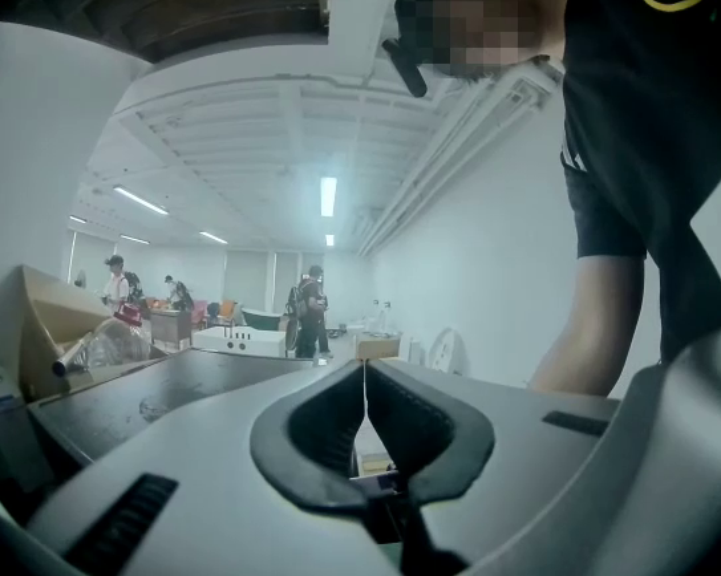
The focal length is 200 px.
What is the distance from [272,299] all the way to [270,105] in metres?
4.53

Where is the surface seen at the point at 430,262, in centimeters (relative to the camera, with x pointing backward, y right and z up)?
(-255.9, 93.6, 33.5)

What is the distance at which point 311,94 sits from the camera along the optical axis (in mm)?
1155

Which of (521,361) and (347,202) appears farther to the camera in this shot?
(347,202)

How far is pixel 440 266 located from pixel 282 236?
3.77m

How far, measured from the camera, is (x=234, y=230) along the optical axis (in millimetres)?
4404

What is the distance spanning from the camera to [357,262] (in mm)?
5026

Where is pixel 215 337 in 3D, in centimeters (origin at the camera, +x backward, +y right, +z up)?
(-263.9, -218.3, -80.0)

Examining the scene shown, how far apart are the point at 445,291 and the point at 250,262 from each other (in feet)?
15.64

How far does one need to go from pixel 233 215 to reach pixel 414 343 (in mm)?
4201

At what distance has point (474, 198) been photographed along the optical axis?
1.65m

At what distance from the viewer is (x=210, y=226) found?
4.09 metres

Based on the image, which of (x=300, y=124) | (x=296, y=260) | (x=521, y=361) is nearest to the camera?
(x=521, y=361)

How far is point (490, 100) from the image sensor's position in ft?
2.70

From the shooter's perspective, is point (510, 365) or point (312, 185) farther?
point (312, 185)

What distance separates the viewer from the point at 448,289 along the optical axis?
2.20 meters

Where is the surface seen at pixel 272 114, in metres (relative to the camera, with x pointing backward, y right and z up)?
(-1.324, -0.795, 1.542)

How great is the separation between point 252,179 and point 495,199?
2.99 meters

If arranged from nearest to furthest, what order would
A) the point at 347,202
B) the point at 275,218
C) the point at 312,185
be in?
1. the point at 312,185
2. the point at 347,202
3. the point at 275,218

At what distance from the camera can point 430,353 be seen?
8.013ft

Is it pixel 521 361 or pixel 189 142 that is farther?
pixel 189 142

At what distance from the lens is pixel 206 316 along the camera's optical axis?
475.9 cm

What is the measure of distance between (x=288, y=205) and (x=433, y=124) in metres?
2.69
